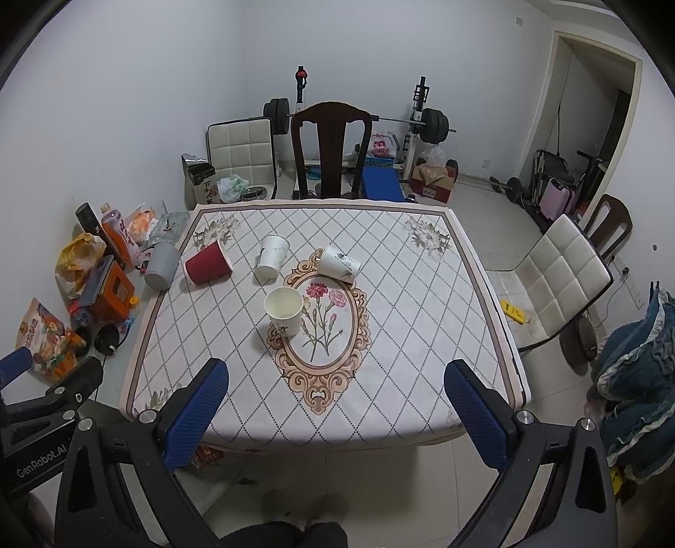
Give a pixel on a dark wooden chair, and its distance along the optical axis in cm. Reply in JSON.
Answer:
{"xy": [331, 152], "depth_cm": 127.1}

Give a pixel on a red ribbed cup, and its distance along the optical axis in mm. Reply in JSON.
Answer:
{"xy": [208, 267], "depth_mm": 571}

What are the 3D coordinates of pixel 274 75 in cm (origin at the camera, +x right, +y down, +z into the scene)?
(-53.0, -183.3, 166.3)

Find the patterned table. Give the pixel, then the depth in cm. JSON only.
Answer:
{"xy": [422, 337], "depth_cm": 54.2}

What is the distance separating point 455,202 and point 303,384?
2.397 m

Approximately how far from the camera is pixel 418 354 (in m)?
0.518

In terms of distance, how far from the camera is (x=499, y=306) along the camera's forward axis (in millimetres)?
600

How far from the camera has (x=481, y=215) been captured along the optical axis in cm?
217.9

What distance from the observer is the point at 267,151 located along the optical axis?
1.347 meters

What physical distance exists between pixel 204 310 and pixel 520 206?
3301mm

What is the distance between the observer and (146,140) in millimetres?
714

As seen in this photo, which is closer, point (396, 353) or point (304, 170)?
point (396, 353)

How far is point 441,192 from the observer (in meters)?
2.168

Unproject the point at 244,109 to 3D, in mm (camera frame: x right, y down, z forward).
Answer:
(-799, -1538, 1780)

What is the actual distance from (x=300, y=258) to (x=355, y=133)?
203.2 centimetres

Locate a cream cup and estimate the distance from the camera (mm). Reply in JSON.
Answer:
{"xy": [284, 310], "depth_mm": 481}

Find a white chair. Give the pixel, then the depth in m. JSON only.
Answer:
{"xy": [557, 278], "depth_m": 0.824}

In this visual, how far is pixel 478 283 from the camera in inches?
25.59

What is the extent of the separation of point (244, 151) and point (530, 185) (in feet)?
10.313

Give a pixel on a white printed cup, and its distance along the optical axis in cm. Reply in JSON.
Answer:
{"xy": [338, 264], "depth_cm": 59.0}

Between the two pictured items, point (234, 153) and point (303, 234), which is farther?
point (234, 153)

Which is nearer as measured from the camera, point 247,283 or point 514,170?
point 247,283

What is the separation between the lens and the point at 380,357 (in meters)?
0.511
